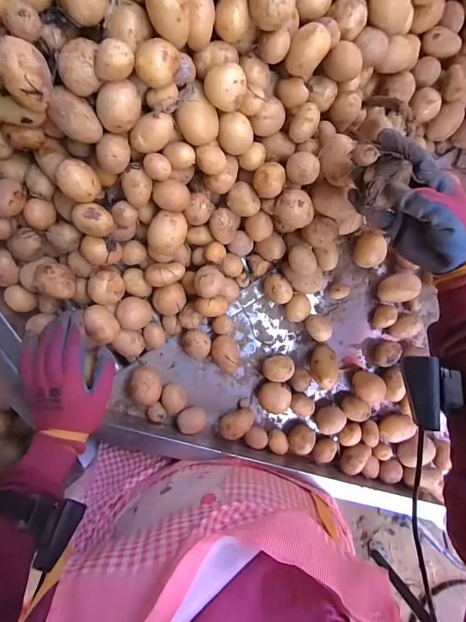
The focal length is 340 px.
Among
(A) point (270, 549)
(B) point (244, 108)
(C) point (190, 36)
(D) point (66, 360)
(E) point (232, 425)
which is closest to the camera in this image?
(A) point (270, 549)

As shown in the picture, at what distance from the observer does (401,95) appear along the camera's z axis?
0.460 meters

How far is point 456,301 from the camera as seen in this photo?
0.351m

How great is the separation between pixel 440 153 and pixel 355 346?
0.323 meters

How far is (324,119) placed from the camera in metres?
0.449

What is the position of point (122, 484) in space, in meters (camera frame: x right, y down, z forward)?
(-0.154, 0.241, 0.476)

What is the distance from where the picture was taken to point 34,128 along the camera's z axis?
37.6 cm

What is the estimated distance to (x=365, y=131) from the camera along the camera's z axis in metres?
0.440

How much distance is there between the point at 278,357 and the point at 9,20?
1.507ft

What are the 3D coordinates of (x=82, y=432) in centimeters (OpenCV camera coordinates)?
(-18.9, 15.2, 43.0)

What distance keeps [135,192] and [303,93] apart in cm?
23.1

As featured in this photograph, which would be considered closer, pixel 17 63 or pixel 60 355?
pixel 17 63

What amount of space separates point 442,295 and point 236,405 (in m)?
0.311

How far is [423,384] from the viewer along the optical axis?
330mm

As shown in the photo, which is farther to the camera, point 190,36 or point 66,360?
point 66,360

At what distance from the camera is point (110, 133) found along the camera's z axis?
36.8cm

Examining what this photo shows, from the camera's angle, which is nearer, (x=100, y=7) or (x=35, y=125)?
(x=100, y=7)

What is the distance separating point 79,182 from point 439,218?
375mm

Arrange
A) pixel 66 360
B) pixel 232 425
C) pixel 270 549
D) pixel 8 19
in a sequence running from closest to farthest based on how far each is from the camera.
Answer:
pixel 270 549 → pixel 8 19 → pixel 66 360 → pixel 232 425

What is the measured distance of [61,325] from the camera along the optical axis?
1.429 ft

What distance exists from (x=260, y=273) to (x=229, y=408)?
21.0 cm

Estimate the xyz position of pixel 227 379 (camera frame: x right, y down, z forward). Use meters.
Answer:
(-0.008, 0.102, 0.513)

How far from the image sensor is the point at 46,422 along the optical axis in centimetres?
42.1
